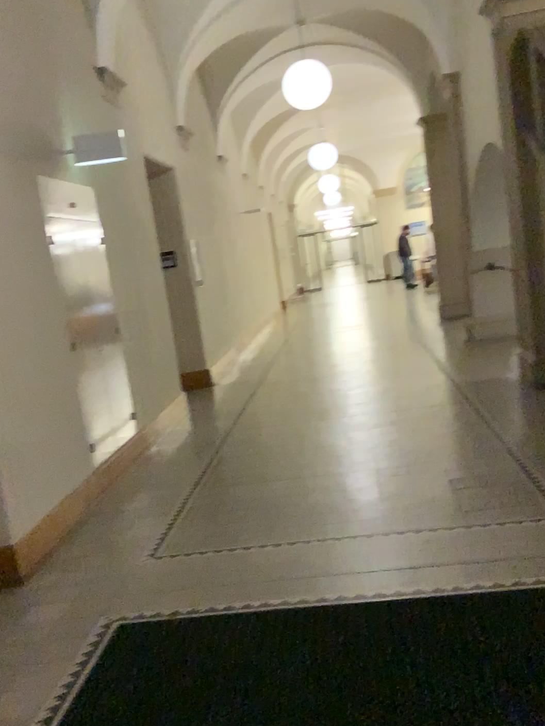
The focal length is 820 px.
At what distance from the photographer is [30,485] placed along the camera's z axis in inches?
180

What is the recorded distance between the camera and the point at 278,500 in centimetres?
489

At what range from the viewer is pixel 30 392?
4765 mm

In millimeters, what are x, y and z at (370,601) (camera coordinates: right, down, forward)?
(406, 982, 3372)

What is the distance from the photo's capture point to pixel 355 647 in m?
2.99

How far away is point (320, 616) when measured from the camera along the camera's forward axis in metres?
3.29

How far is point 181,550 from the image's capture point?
426cm

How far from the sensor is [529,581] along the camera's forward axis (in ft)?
11.0

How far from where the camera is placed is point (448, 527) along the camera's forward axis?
4.08m

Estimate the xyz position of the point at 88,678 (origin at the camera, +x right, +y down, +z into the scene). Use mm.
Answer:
(-685, 1176, 2994)

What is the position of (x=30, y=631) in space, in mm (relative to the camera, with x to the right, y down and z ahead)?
(-1049, 1167, 3482)

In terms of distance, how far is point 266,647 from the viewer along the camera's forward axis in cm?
308
